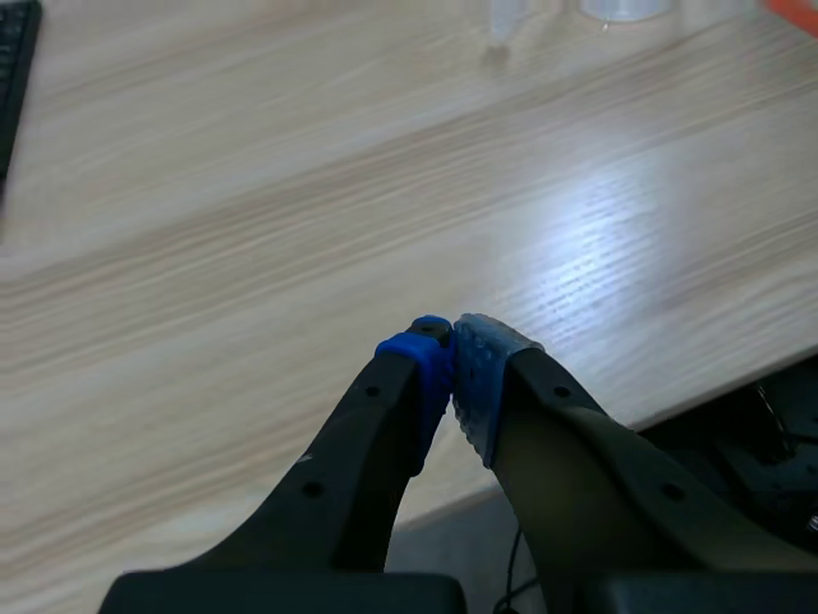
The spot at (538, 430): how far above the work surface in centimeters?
about 11.1 centimeters
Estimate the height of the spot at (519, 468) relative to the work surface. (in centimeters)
about 9.9 centimeters
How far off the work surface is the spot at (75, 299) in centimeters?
about 0.0 centimeters
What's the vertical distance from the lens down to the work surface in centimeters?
about 19.7 centimeters
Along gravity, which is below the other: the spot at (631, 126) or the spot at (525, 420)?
the spot at (631, 126)
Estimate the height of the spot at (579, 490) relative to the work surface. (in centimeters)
about 11.7 centimeters
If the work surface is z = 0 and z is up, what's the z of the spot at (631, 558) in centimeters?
about 12.4 centimeters
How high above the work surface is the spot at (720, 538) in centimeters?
about 13.2 centimeters
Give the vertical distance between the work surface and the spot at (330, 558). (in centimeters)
about 13.8 centimeters
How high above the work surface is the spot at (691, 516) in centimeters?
about 13.0 centimeters
